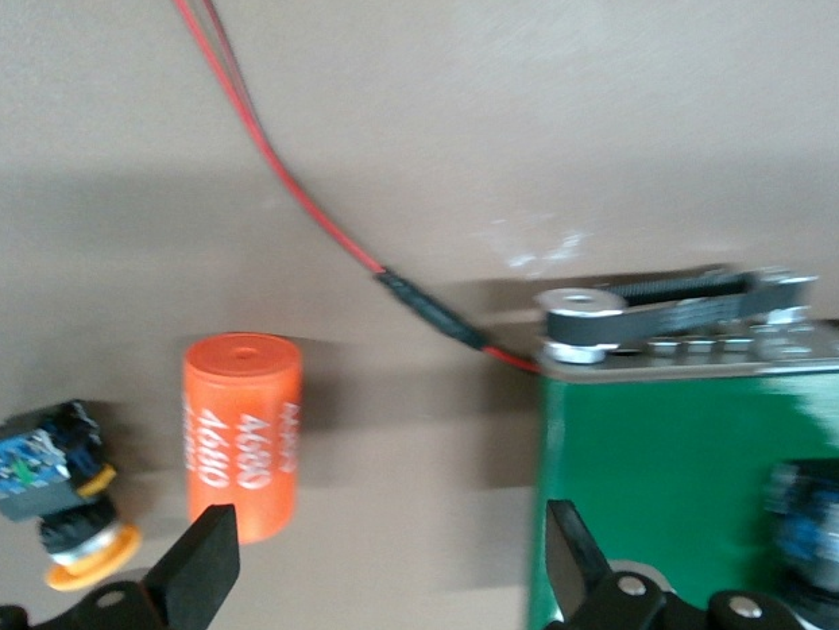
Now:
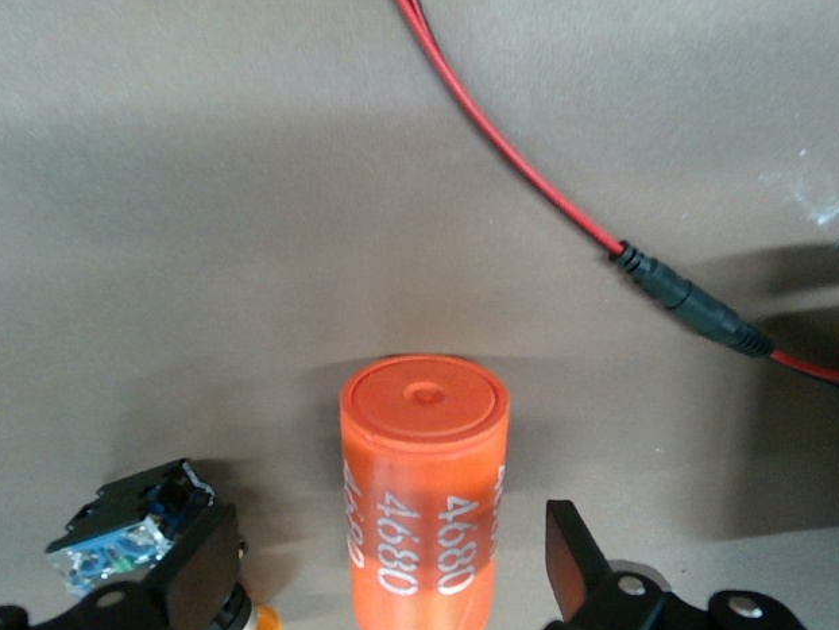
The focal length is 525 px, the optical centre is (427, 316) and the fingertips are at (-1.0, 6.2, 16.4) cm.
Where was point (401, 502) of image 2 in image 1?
[215, 417]
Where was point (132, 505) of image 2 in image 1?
[32, 424]
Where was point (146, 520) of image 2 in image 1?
[40, 432]
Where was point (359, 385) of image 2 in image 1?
[203, 346]
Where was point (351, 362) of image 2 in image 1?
[203, 335]
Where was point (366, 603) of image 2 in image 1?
[195, 498]
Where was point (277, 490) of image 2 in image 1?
[145, 428]
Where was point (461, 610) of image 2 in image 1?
[262, 504]
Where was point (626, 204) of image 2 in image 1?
[388, 243]
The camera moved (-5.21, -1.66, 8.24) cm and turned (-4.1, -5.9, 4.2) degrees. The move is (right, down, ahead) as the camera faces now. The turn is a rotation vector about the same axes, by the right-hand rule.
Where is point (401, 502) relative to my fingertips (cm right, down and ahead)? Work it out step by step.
In image 1: (215, 417)
Lens distortion: small
With the camera's turn undone = (215, 417) rotated by (4.1, 5.9, -4.2) degrees = (284, 388)
Shift in x = 284 - 401 = -117 px
Pixels from centre = 284 - 427 = -143 px
Depth = (focal length * move right - pixels from centre * move ahead) / shift = (525 * (-5.21) - (-143) * 8.24) / (-117) = (-2735.25 - (-1178.32)) / (-117) = -1556.93 / (-117) = 13.3 cm
Right of the camera = (x - centre x) * depth / focal length = (401 - 427) * 13.3 / 525 = -0.7 cm
Down from the camera = (y - centre y) * depth / focal length = (502 - 316) * 13.3 / 525 = 4.7 cm
Offset = (right, down, depth) - fingertips = (-0.7, 4.7, 13.3) - (-1.0, 6.2, 16.4) = (0.3, -1.5, -3.1) cm
Would the fingertips close on that exact spot? maybe
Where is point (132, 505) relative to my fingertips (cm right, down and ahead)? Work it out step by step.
In image 1: (32, 424)
Lens distortion: small
With the camera's turn undone = (32, 424) rotated by (4.1, 5.9, -4.2) degrees = (122, 404)
Shift in y = 404 - 505 = -101 px
Pixels from centre = 404 - 316 = 88 px
Depth = (focal length * move down - pixels from centre * move ahead) / shift = (525 * (-1.66) - 88 * 8.24) / (-101) = (-871.5 - 725.12) / (-101) = -1596.62 / (-101) = 15.8 cm
Right of the camera: about -9.0 cm
Down from the camera: about 5.8 cm
Offset = (right, down, depth) - fingertips = (-9.0, 5.8, 15.8) - (-1.0, 6.2, 16.4) = (-8.0, -0.4, -0.6) cm
Would the fingertips close on that exact spot? no
